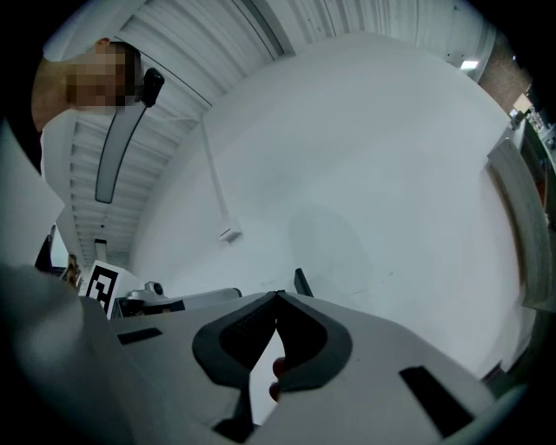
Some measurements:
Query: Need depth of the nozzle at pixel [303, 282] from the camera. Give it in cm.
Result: 32.9 centimetres
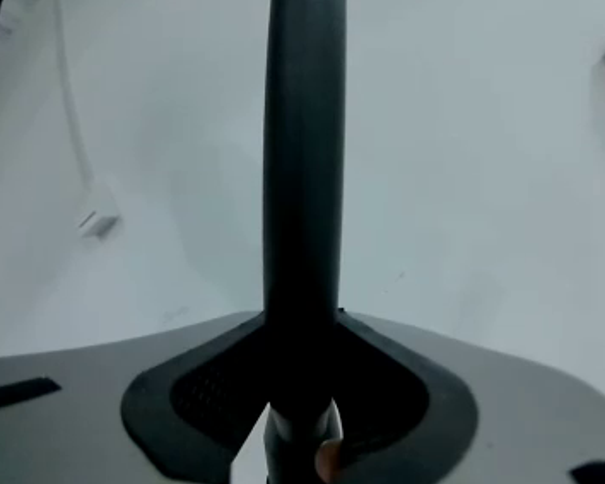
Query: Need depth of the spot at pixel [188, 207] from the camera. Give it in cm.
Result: 42.9 centimetres
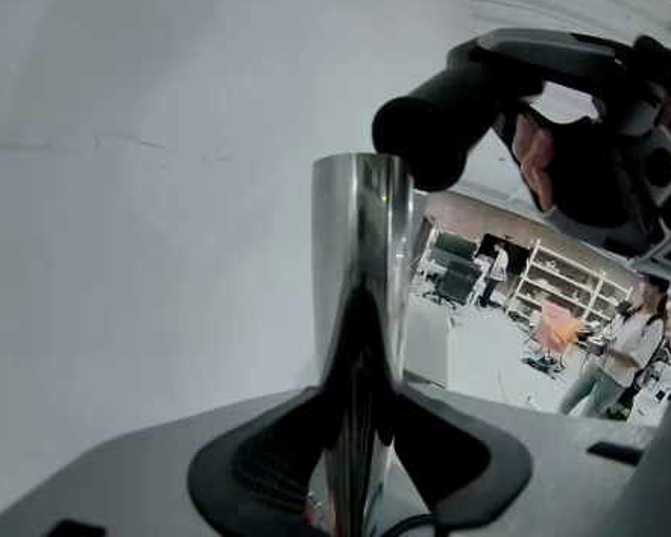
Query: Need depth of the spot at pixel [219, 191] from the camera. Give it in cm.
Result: 31.1 centimetres
